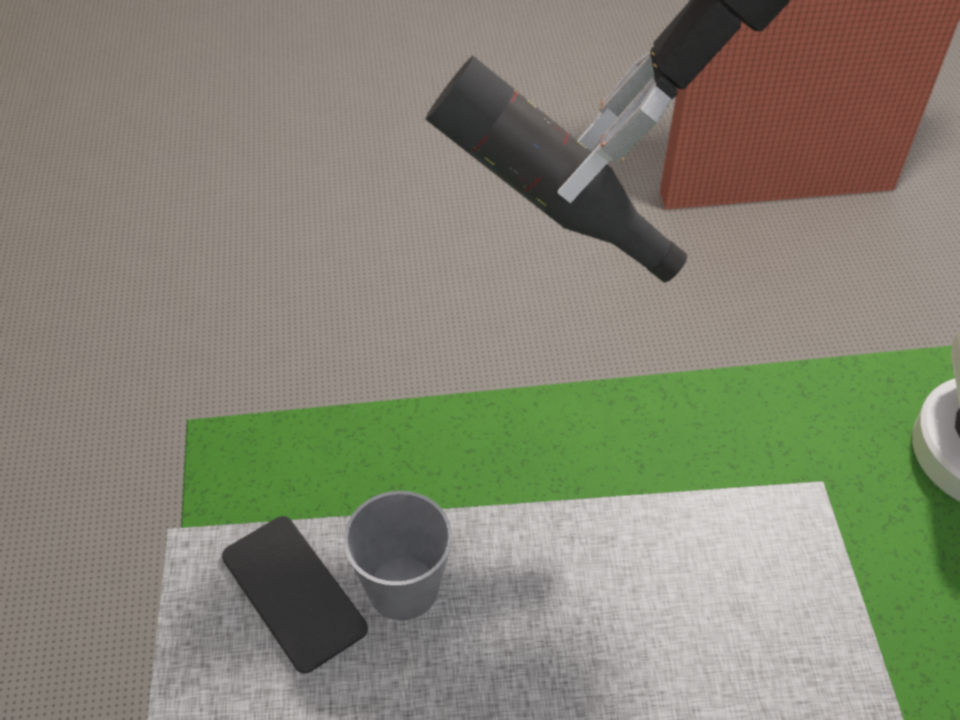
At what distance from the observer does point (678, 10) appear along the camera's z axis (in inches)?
109.31

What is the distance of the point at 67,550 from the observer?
1789mm

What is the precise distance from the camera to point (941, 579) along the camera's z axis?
969 millimetres

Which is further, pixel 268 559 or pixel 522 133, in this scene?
pixel 268 559

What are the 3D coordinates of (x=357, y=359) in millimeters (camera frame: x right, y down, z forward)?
(-225, -1, 2047)

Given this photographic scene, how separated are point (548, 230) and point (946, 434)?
131.9 cm

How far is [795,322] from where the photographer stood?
2109 mm

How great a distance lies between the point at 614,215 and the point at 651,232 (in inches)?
1.49

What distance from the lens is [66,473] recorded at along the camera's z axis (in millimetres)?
1883

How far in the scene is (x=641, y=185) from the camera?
235.7 centimetres

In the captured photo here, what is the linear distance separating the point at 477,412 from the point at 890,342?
1260 mm

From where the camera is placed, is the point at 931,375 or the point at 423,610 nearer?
the point at 423,610

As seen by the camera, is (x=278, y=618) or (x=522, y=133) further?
(x=278, y=618)

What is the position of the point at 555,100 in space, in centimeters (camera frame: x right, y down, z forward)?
(17.2, -59.3, 254.2)

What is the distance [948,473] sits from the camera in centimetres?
100.6

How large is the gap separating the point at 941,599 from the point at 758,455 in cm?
20.1

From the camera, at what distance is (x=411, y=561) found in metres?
0.972
